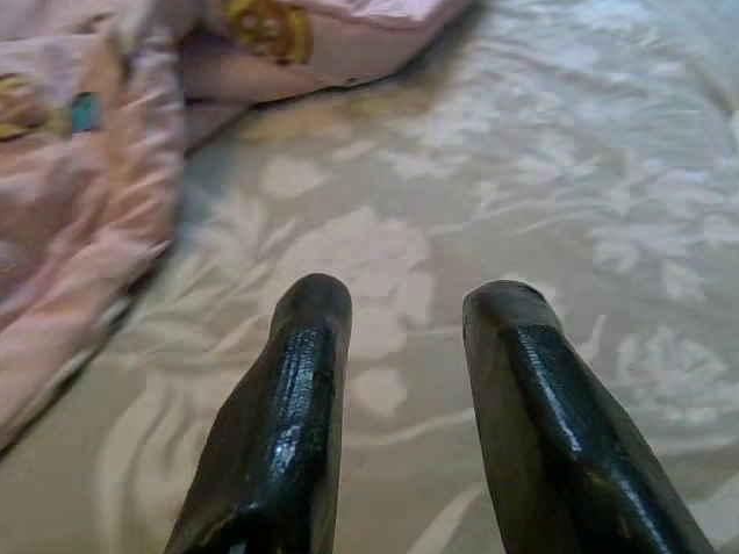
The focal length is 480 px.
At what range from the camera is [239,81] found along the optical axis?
379 millimetres

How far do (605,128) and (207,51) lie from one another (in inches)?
12.78

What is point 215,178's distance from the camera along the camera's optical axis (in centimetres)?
34.5

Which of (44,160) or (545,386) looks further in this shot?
(44,160)

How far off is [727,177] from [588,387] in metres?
0.36

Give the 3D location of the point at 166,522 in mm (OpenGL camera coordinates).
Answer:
(-92, -111, -210)

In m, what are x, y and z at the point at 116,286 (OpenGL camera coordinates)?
(-0.148, -0.005, -0.271)

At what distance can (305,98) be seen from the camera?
40.5 cm

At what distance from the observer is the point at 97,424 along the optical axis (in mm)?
234

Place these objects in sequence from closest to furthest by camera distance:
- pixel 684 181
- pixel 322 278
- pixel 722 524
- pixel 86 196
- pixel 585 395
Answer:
pixel 585 395 < pixel 322 278 < pixel 722 524 < pixel 86 196 < pixel 684 181

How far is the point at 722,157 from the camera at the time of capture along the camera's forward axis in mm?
342

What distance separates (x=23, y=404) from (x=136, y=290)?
0.08m

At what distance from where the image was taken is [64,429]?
0.763ft

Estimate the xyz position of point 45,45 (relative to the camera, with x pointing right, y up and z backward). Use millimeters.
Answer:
(-246, 176, -352)

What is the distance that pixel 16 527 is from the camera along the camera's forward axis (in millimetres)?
208

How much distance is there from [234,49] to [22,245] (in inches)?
8.52

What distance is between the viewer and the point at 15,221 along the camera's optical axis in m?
0.27

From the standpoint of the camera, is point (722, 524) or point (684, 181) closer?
point (722, 524)

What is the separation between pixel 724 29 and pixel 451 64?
0.28 meters

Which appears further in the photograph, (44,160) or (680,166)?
(680,166)

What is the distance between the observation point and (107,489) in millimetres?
217

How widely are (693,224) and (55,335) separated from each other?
0.39m

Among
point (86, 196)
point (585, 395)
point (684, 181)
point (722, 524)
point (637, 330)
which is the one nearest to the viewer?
point (585, 395)
